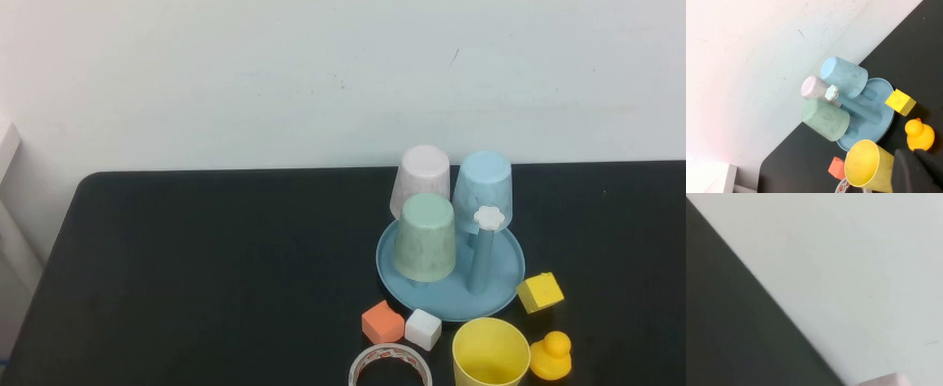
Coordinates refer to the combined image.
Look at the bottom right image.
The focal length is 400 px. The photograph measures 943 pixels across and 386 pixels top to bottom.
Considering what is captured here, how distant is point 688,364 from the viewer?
44.6 centimetres

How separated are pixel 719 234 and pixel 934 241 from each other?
341 mm

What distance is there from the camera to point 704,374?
45.9cm

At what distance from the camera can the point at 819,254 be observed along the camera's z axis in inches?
26.01

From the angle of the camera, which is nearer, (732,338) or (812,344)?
(732,338)

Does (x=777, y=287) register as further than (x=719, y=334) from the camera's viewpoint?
Yes

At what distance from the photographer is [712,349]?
0.494 metres

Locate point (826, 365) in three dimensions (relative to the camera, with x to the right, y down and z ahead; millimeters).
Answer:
(22, 145, 760)

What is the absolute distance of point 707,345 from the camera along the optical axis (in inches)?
19.26

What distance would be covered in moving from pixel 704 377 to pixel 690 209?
0.923ft

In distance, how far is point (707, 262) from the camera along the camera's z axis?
23.17 inches

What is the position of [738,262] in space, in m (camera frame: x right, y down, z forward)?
(-0.123, -0.043, 0.670)

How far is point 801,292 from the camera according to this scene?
2.293ft

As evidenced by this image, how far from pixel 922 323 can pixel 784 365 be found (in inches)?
10.12

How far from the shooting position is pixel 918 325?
2.320 feet

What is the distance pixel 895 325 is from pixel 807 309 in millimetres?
160

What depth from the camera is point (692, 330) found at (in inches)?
18.97

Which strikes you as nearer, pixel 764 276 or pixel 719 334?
pixel 719 334

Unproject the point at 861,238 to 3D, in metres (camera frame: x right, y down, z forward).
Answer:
(0.075, -0.081, 0.640)

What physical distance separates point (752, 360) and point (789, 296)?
17.5 centimetres

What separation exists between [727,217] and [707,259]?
9.0cm
